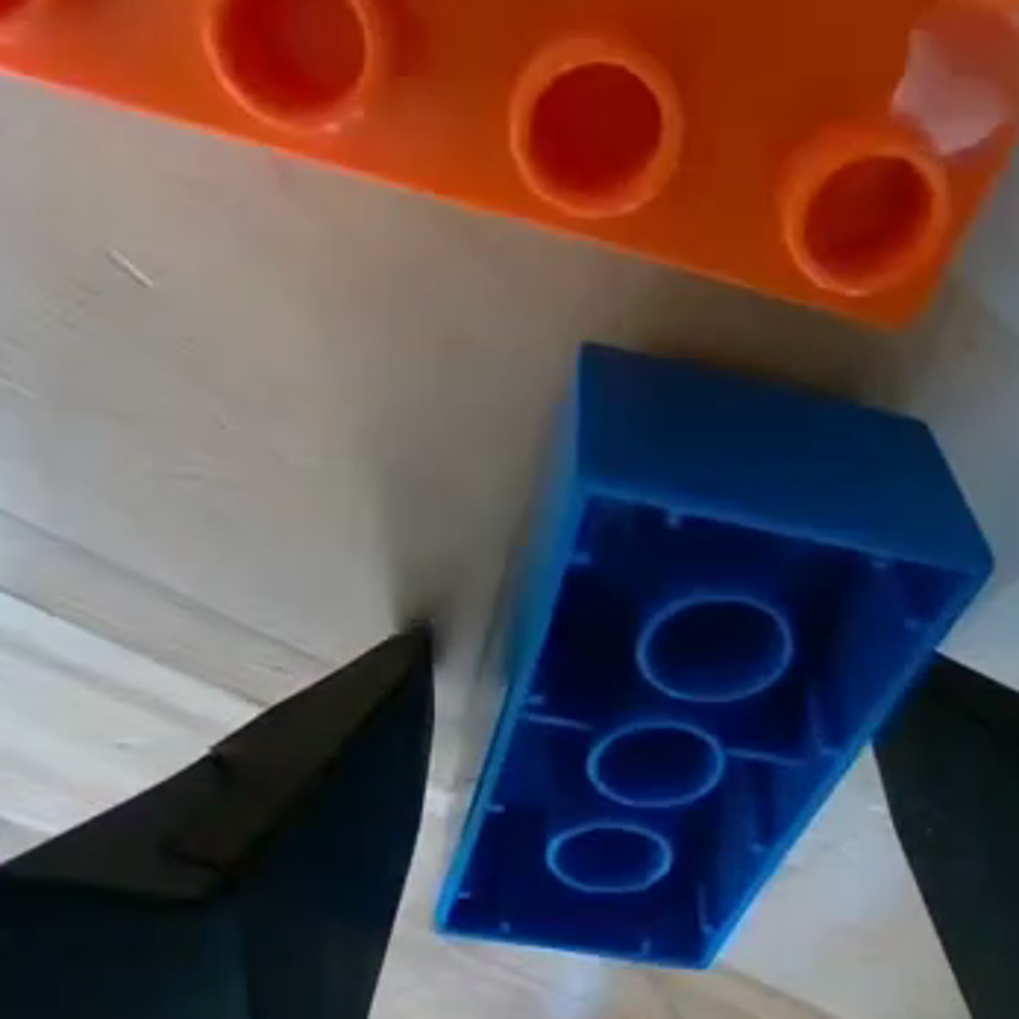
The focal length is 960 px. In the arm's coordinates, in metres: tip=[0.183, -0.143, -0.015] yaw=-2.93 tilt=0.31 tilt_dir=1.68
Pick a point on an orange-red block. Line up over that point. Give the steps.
Orange-red block: pixel (488, 89)
Spot straight below the gripper: (670, 686)
Error right in the picture ≈ -0.015 m
Error up in the picture ≈ 0.070 m
Picture right, in the arm's axes = (cos(yaw), sin(yaw)) = (cos(-2.93), sin(-2.93)) = (-0.978, -0.210)
Picture up, in the arm's axes = (-sin(yaw), cos(yaw)) = (0.210, -0.978)
Move = error right × picture right + error up × picture up = -0.015 × (-0.978, -0.210) + 0.070 × (0.210, -0.978) = (0.029, -0.065) m
New position = tip + move = (0.183, -0.143) + (0.029, -0.065) = (0.212, -0.208) m
Distance to move = √(0.029² + (-0.065)²) = 0.071 m
Lined up before moving (within 0.02 m)? 0.071 ≥ 0.02, so no
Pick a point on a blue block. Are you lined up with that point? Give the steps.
Blue block: pixel (709, 673)
Spot straight below the gripper: (670, 686)
Error right in the picture ≈ 0.001 m
Error up in the picture ≈ 0.021 m
Picture right, in the arm's axes = (cos(yaw), sin(yaw)) = (cos(-2.93), sin(-2.93)) = (-0.978, -0.210)
Picture up, in the arm's axes = (-sin(yaw), cos(yaw)) = (0.210, -0.978)
Move = error right × picture right + error up × picture up = 0.001 × (-0.978, -0.210) + 0.021 × (0.210, -0.978) = (0.003, -0.021) m
New position = tip + move = (0.183, -0.143) + (0.003, -0.021) = (0.186, -0.164) m
Distance to move = √(0.003² + (-0.021)²) = 0.021 m
Lined up (within 0.02 m)? 0.021 ≥ 0.02, so no
